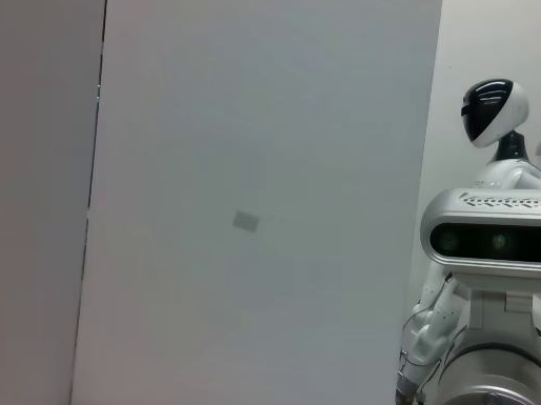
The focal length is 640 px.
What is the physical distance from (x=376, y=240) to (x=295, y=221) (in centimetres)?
10.2

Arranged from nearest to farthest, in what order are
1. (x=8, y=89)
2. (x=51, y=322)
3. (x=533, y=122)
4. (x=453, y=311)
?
(x=8, y=89)
(x=51, y=322)
(x=453, y=311)
(x=533, y=122)

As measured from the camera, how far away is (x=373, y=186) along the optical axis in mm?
786

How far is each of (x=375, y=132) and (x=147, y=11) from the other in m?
0.321

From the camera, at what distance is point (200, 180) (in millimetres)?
812

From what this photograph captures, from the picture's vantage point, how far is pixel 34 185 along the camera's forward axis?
0.676 m

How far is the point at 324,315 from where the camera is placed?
0.799m

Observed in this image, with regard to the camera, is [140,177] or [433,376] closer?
[140,177]

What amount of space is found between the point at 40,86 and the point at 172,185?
0.211 meters

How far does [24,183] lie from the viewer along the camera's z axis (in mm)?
658

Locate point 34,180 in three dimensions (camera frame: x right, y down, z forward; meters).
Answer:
(-0.247, -0.023, 0.675)

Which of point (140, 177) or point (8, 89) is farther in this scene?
point (140, 177)

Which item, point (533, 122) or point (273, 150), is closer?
point (273, 150)

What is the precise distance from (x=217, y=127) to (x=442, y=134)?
6.872ft

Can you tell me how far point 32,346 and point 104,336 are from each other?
12.9cm

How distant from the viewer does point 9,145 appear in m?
0.621

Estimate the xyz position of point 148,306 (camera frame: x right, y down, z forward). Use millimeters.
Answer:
(-157, 135, 826)

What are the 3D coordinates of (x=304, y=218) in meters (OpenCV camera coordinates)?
(0.043, 0.020, 0.798)

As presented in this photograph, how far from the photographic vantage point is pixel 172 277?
0.822 m

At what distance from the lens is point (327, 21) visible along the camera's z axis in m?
0.783

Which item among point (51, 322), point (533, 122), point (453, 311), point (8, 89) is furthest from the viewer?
point (533, 122)

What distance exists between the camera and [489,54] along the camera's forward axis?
2686 millimetres

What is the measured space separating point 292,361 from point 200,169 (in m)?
0.268
